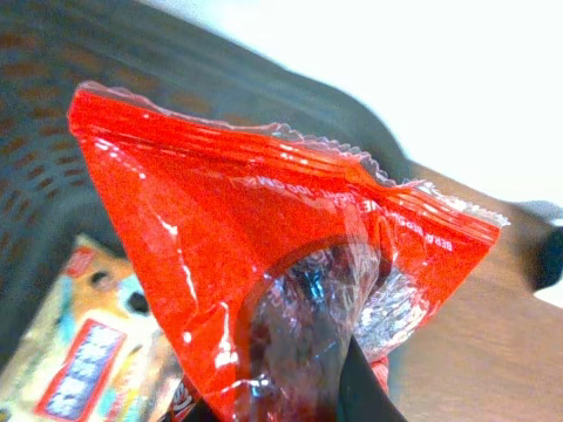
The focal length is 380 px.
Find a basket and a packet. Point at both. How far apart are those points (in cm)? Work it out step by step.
Basket: pixel (11, 203), depth: about 32.0 cm
Packet: pixel (74, 376), depth: about 32.9 cm
Offset in the image plane: about 15.9 cm
Depth offset = 32.9 - 32.0 = 0.9 cm
Total distance = sqrt(offset in the image plane^2 + depth offset^2) = sqrt(15.9^2 + 0.9^2) = 15.9 cm
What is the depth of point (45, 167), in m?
0.333
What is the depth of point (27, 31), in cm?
21.9
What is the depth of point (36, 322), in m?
0.337
